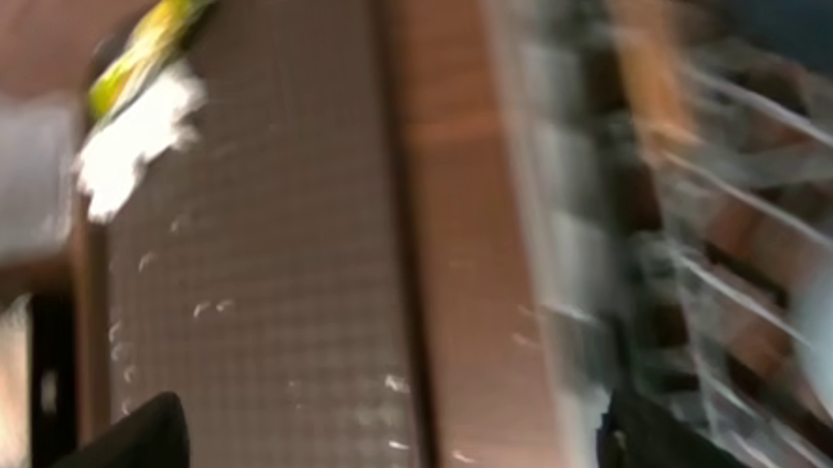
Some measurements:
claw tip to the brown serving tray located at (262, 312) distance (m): 0.337
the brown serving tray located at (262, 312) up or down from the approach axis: down
